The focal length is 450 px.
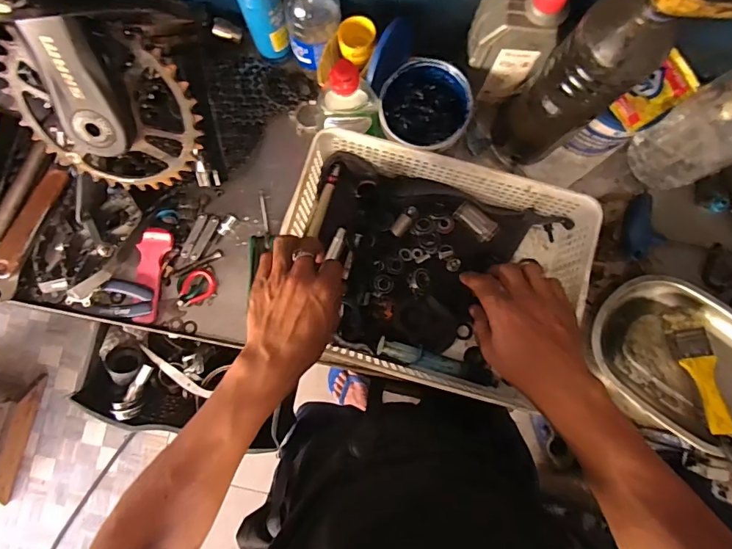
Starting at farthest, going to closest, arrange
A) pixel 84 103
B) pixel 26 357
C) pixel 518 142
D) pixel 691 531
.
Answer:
pixel 26 357 > pixel 518 142 > pixel 691 531 > pixel 84 103

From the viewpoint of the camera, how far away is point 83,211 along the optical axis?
1.698ft

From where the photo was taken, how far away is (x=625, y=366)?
1.875 ft

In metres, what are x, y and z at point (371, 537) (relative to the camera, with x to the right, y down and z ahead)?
(0.003, 0.190, 0.325)

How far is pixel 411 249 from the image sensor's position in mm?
574

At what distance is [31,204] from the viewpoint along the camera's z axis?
1.786 feet

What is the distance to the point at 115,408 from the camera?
1.949ft

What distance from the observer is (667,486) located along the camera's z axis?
1.256ft

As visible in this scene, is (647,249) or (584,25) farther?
(647,249)

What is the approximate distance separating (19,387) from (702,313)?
1.66m

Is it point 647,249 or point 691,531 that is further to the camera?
point 647,249

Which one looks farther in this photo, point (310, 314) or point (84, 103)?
point (310, 314)

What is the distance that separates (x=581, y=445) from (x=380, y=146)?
0.36m

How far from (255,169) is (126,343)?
0.31 metres

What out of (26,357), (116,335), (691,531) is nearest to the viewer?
(691,531)

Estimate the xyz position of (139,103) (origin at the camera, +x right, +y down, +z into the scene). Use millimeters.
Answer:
(-166, -125, 322)

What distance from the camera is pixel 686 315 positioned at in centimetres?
55.6

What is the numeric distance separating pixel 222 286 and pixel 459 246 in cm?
30.6

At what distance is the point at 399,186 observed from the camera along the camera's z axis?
574 millimetres

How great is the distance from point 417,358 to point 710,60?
484 millimetres

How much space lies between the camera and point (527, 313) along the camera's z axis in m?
0.44

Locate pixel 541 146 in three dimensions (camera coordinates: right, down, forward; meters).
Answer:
(0.197, -0.145, 0.529)

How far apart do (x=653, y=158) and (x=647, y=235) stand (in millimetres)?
96
